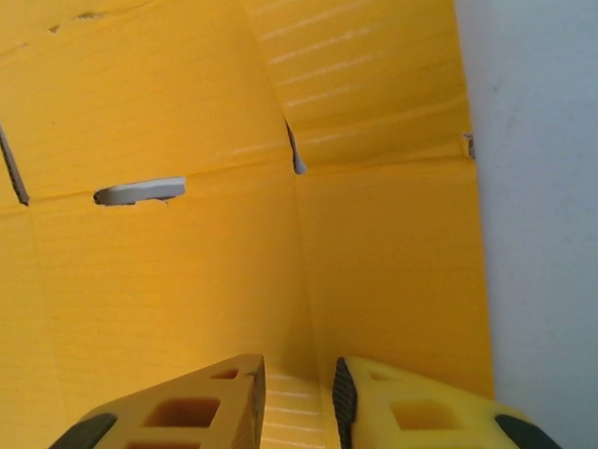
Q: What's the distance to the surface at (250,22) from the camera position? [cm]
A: 8.9
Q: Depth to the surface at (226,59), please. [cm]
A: 9.4
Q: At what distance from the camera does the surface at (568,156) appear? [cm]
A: 6.8
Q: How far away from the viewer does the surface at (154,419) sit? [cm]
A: 6.6
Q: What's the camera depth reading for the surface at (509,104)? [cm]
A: 7.1
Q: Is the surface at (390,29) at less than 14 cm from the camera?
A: yes
